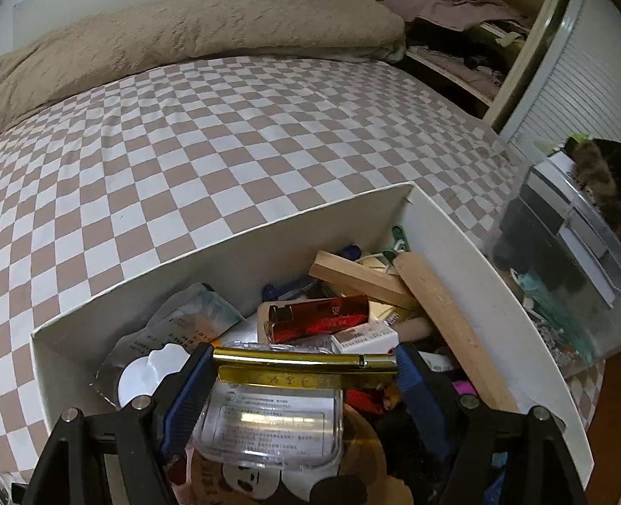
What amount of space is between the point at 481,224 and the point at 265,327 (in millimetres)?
391

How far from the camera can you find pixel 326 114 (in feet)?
1.526

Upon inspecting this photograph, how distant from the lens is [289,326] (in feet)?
0.495

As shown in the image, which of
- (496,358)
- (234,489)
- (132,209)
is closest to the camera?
(234,489)

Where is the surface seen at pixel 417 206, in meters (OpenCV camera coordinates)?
(0.081, -0.036, 0.195)

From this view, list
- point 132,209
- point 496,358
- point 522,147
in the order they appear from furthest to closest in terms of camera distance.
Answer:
point 522,147 → point 132,209 → point 496,358

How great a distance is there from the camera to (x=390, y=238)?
0.224 m

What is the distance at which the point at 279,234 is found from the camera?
14.6 centimetres

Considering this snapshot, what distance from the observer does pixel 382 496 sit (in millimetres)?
86

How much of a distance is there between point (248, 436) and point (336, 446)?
4.1 centimetres

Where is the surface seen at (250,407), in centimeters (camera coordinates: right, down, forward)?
(-2.8, 7.3, 11.2)

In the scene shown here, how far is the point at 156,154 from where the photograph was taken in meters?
0.315

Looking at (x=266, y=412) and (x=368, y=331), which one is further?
(x=368, y=331)

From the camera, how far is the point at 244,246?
0.446ft

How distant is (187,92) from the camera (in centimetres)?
43.8

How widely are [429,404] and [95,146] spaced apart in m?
0.487

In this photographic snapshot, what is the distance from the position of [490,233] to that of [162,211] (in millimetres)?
372

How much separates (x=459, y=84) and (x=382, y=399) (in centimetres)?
103.3

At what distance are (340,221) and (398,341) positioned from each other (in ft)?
0.274

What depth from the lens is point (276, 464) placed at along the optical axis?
9.4 cm

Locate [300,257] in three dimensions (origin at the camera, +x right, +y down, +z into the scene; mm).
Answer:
(-6, 3, 172)

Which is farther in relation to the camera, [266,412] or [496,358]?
[496,358]

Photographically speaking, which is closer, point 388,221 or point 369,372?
point 369,372
